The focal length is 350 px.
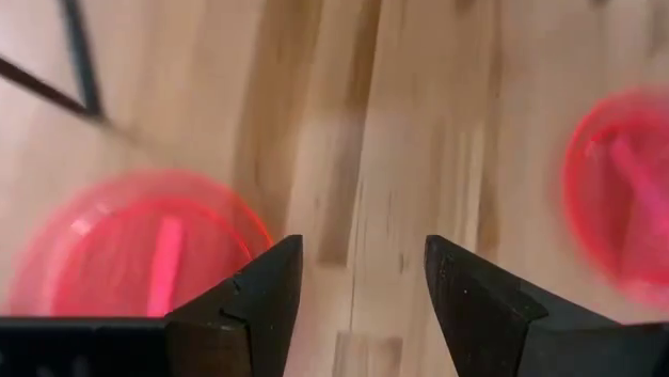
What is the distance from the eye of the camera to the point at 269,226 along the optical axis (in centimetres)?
23.0

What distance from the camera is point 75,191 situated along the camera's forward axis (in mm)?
223

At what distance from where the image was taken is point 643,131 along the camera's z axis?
0.866 ft

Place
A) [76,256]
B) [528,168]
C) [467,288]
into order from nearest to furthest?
[467,288]
[76,256]
[528,168]

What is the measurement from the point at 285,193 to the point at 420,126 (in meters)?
0.109

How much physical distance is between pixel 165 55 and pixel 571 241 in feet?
1.046

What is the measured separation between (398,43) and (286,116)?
0.102 meters

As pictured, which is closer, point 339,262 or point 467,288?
point 467,288

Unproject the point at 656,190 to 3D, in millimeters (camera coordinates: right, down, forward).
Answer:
(245, 2, 257)

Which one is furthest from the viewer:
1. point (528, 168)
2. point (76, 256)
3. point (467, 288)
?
point (528, 168)

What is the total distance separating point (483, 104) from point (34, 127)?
1.023ft

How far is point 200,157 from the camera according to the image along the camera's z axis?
0.233 meters

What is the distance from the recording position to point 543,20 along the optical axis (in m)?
0.272

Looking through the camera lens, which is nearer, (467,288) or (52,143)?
(467,288)

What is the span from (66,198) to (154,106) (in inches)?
3.18

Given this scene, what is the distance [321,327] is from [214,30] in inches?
8.63

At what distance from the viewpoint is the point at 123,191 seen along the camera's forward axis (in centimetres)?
22.5

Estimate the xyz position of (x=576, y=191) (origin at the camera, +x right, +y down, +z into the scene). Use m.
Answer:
(0.180, 0.002, 0.252)

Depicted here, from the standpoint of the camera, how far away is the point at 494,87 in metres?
0.260

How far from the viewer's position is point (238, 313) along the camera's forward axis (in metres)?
0.059

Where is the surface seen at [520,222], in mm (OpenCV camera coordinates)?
(133, 25, 245)

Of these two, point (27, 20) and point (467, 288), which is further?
point (27, 20)

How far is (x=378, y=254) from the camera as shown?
23.3cm
